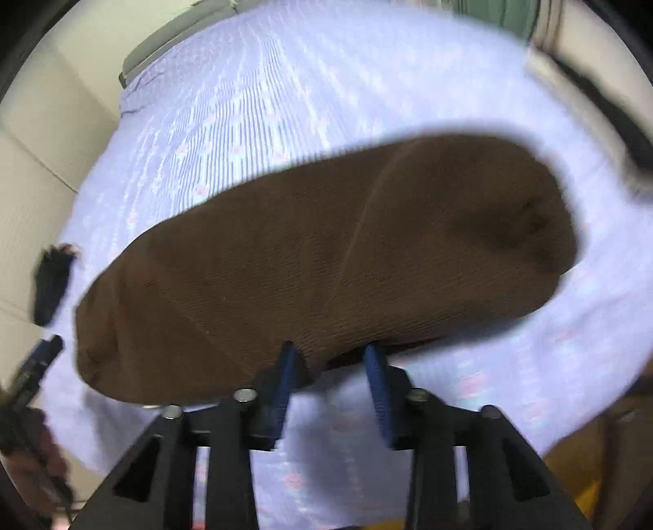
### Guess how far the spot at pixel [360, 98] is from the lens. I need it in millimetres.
265 millimetres

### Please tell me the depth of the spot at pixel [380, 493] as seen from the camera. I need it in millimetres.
140 millimetres

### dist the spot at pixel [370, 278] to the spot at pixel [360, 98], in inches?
10.9 inches

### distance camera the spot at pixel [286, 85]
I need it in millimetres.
319 millimetres

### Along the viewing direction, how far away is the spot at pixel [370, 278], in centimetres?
12.8 centimetres

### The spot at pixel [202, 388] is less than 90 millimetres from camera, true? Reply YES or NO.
NO

